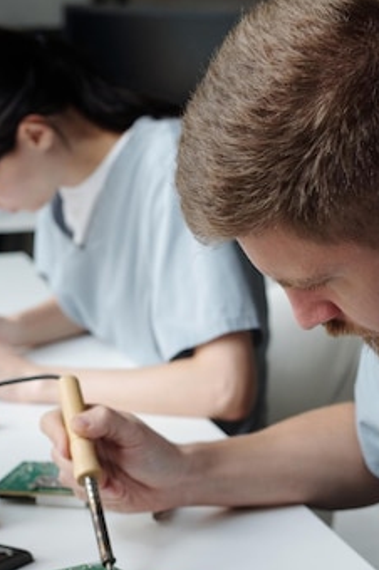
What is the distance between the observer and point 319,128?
103cm

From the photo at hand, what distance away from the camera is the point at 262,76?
42.1 inches

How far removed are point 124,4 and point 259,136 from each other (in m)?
3.95

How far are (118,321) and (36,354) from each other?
137 millimetres

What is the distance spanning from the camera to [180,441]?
64.7 inches

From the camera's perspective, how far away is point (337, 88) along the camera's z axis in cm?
104

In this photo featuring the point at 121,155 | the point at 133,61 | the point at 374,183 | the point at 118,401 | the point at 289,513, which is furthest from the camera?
the point at 133,61

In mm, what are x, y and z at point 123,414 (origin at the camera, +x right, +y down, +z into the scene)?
(-69, 135, 1404)

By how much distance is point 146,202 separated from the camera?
2.03 meters

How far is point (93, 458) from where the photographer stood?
52.2 inches

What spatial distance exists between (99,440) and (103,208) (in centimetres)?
77

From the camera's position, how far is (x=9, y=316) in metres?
2.19

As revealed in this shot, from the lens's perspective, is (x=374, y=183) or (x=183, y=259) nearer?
(x=374, y=183)

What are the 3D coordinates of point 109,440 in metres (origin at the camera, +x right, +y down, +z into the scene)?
(-0.08, 0.16, 1.39)

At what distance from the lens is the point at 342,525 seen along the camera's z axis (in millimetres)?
1827

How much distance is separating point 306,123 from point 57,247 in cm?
128

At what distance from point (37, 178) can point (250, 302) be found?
43 centimetres

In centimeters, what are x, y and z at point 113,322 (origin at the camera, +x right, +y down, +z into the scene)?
(-12, 6, 213)

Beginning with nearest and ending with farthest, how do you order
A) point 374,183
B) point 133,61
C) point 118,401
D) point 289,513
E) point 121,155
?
point 374,183, point 289,513, point 118,401, point 121,155, point 133,61

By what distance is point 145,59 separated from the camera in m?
3.49

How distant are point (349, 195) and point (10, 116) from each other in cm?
101

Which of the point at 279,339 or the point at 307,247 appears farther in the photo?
the point at 279,339
